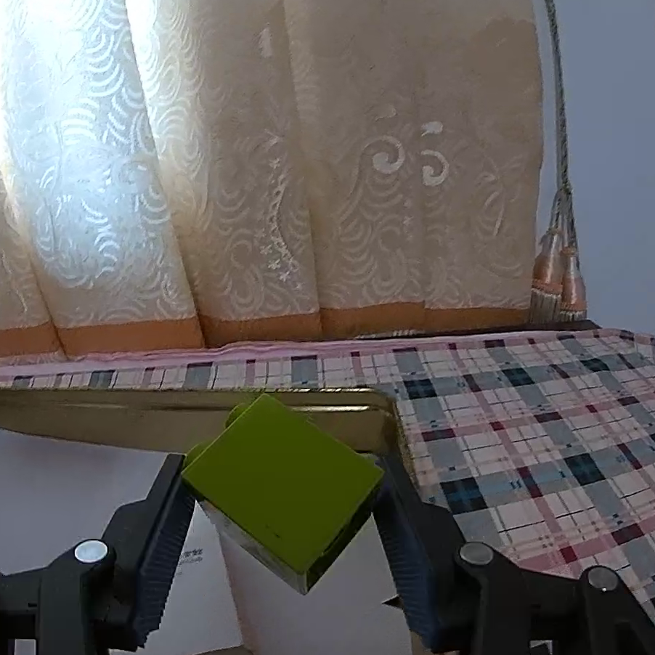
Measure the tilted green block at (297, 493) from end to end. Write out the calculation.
Physical size: about 4.0 cm
Edge pixels: (222, 431), (351, 538)
Size in the image = sqrt((351 - 222)^2 + (538 - 431)^2) = 168 px
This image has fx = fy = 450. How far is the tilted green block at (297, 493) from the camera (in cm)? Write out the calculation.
Depth = focal length * physical size / size in the image = 450 * 4.0 / 168 = 10.7 cm
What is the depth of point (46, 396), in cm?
25.2
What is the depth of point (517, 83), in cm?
27.9
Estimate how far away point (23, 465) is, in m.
0.244
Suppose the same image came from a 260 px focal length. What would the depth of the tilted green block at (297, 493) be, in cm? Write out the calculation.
Depth = focal length * physical size / size in the image = 260 * 4.0 / 168 = 6.2 cm
